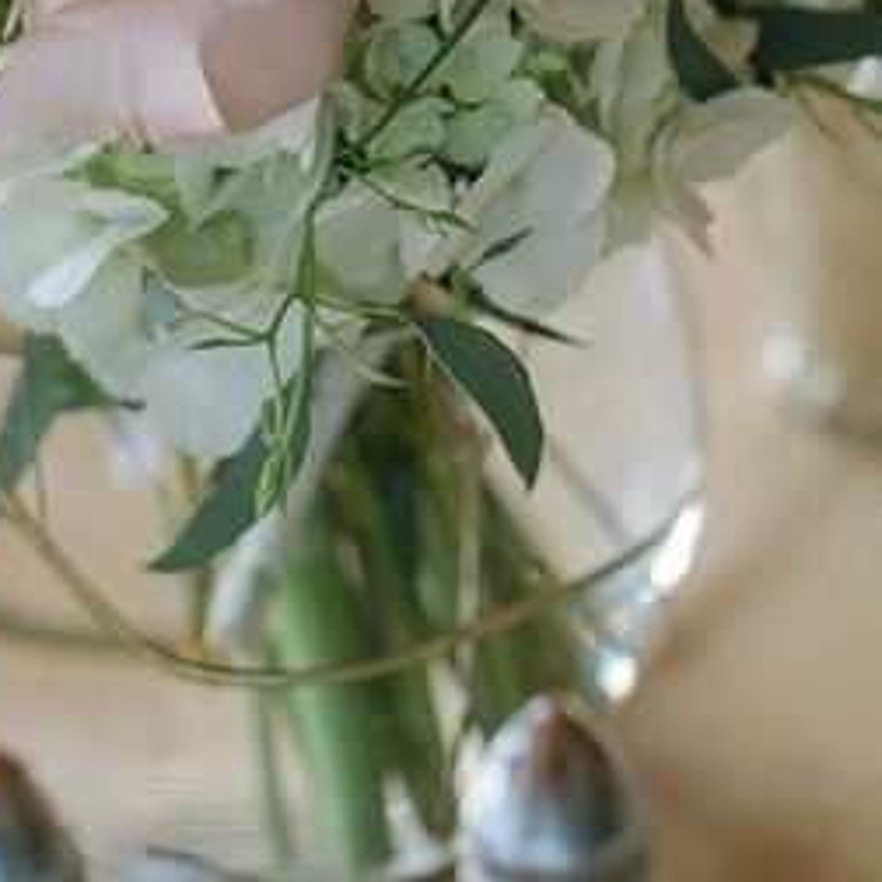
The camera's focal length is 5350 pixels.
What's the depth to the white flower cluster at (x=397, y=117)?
about 66.9cm
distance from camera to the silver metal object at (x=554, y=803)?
about 69.1cm
